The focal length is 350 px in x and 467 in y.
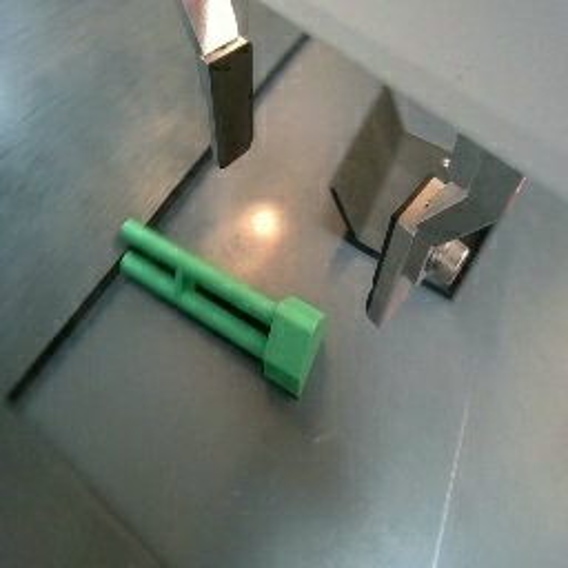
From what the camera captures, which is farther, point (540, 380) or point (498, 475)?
point (540, 380)

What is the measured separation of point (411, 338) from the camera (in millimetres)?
243

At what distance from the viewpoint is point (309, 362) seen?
0.712ft

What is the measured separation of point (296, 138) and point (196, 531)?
0.262m

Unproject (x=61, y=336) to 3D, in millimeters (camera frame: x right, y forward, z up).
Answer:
(-148, 235, -26)

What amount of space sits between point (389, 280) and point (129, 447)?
0.171 meters

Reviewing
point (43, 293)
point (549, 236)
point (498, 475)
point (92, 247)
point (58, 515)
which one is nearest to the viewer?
point (58, 515)

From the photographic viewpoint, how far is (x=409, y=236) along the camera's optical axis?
4.24 inches

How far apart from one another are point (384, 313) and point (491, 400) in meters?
0.143

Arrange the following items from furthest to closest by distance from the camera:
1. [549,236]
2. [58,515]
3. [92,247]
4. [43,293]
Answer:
[549,236]
[92,247]
[43,293]
[58,515]

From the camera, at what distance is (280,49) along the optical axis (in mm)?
384

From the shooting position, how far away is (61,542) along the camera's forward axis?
159 mm

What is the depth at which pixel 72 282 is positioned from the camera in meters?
0.237

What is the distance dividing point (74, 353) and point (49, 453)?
0.054m

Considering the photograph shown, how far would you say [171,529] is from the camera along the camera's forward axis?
189 millimetres

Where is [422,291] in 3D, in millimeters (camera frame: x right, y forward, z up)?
(109, 260, -3)

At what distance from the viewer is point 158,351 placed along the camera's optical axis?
236 mm

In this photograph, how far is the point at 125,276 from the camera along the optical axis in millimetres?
263

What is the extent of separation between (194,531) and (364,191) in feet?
0.710

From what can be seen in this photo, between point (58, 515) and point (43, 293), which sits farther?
point (43, 293)

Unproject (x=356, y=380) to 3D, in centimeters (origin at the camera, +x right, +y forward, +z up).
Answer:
(5.2, 22.9, -4.7)

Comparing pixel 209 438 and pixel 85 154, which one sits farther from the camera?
pixel 85 154

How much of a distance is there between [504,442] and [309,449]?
0.121 m
